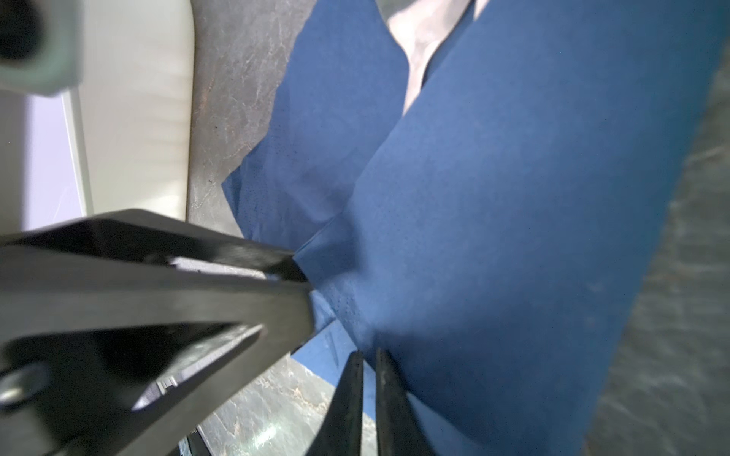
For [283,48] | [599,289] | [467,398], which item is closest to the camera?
[599,289]

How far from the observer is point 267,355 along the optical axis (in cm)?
7.8

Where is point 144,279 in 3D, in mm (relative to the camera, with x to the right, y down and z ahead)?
(-57, 14, 64)

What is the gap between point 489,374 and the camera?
2.84 inches

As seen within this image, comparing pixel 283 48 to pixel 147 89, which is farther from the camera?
pixel 147 89

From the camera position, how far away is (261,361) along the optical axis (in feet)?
0.254

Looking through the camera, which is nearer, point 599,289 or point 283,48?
point 599,289

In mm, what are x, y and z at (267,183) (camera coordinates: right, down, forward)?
(-54, -18, 137)

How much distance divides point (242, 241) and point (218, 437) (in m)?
0.282

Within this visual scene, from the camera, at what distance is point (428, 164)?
0.076 metres

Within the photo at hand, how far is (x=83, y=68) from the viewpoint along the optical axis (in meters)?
0.146

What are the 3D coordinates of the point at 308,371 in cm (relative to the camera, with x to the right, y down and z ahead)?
(-3.3, 7.7, 13.8)

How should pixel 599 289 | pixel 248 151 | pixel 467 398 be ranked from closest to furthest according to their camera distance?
pixel 599 289 → pixel 467 398 → pixel 248 151

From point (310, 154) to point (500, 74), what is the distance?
0.251ft

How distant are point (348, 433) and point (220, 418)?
0.276 metres

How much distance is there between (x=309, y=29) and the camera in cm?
10.6

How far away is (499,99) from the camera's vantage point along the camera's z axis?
0.063m

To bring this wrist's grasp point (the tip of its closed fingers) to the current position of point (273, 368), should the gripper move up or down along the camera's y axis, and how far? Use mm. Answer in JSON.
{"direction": "down", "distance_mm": 40}

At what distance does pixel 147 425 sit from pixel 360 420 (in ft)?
0.184

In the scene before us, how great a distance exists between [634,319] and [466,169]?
0.046 meters

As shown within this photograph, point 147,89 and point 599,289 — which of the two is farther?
point 147,89

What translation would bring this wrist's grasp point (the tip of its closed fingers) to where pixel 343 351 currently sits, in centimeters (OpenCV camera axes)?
(-0.9, 0.2, 1.3)

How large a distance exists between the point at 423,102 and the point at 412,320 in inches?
2.52

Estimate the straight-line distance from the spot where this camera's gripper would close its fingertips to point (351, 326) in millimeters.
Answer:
15

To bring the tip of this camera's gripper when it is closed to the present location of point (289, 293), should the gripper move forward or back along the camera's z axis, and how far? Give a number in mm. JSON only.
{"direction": "back", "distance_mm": 18}

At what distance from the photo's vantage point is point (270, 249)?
0.104 meters

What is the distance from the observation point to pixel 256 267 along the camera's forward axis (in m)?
0.104
